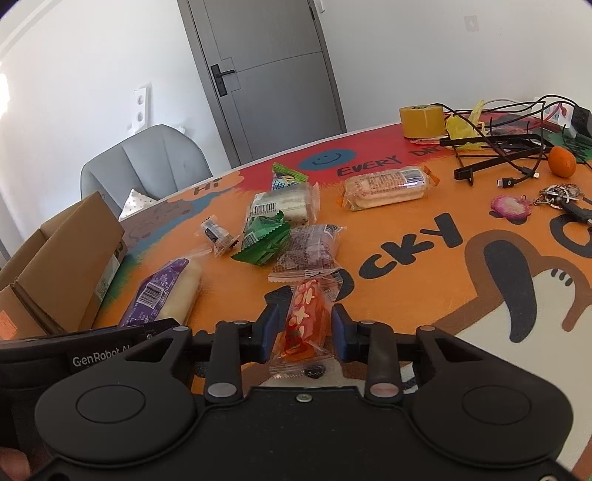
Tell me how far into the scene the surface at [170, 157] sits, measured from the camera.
0.869 meters
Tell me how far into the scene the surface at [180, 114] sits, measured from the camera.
1.591 meters
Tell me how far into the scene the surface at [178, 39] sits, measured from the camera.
1.309 meters
